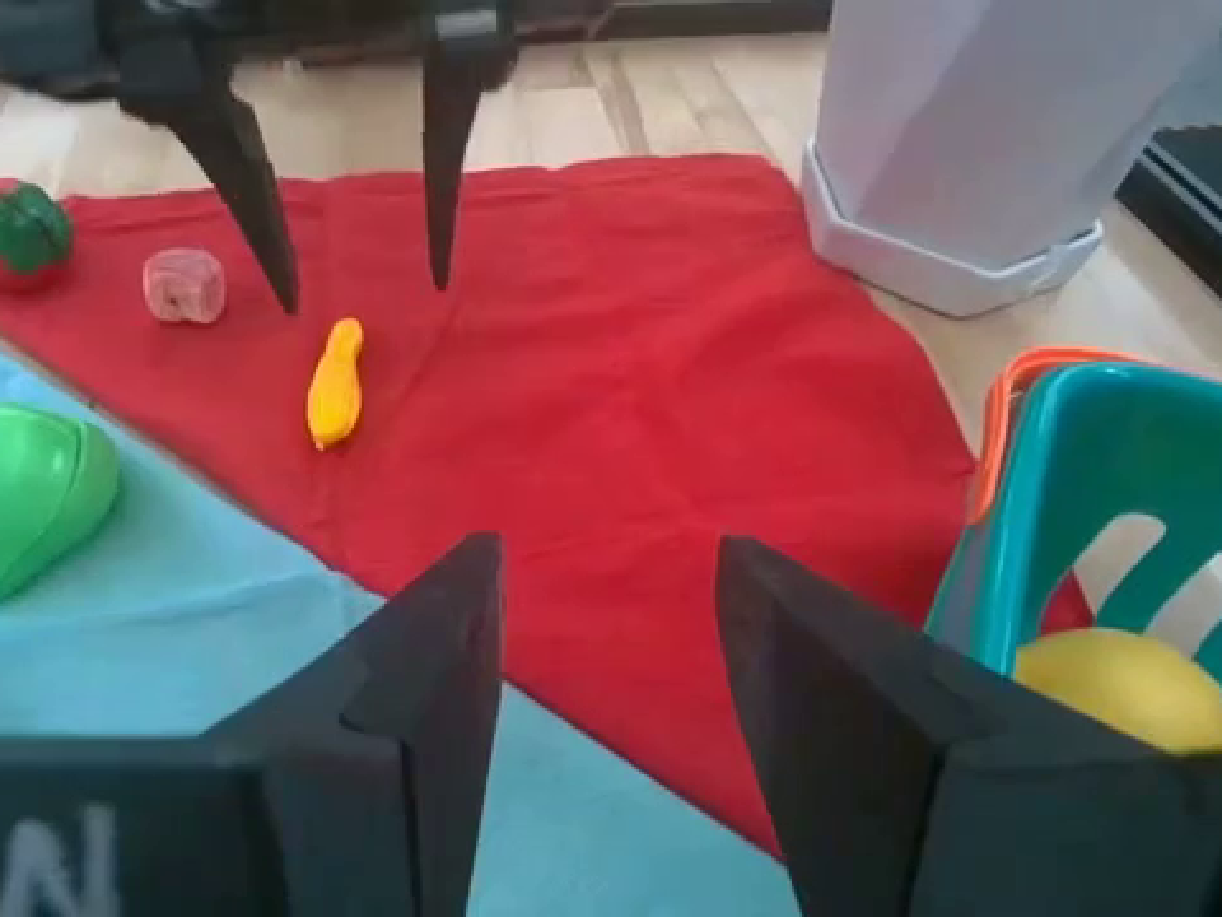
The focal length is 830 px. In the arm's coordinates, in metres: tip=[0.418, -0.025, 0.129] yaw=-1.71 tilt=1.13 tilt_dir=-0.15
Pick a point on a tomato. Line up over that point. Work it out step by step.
Tomato: at (14, 227)
Spot straight below the gripper: (559, 898)
Error right in the picture ≈ -0.214 m
Error up in the picture ≈ 0.231 m
Picture right, in the arm's axes = (cos(yaw), sin(yaw)) = (cos(-1.71), sin(-1.71)) = (-0.139, -0.990)
Picture up, in the arm's axes = (-sin(yaw), cos(yaw)) = (0.990, -0.139)
Move = error right × picture right + error up × picture up = -0.214 × (-0.139, -0.990) + 0.231 × (0.990, -0.139) = (0.258, 0.180) m
Goal = tip + move = (0.418, -0.025) + (0.258, 0.180) = (0.676, 0.155) m
Distance to move = √(0.258² + 0.180²) = 0.315 m
Lined up before the move (within 0.02 m)? 0.315 ≥ 0.02, so no
